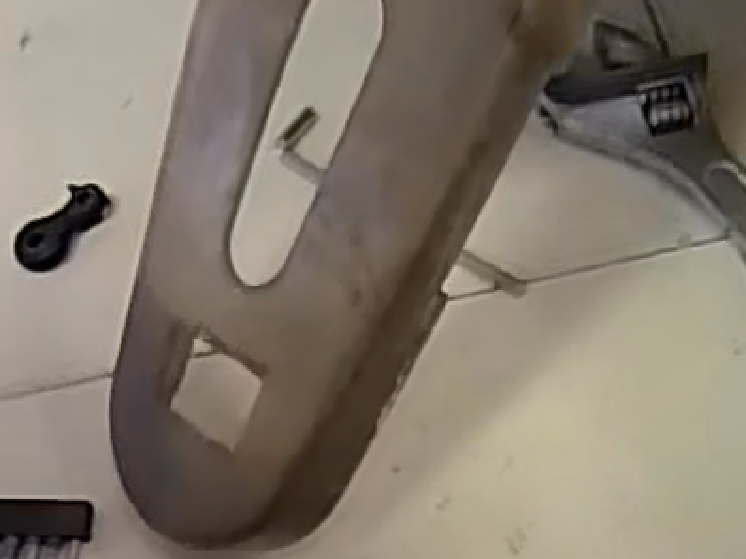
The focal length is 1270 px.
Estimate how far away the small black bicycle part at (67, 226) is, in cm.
53.4
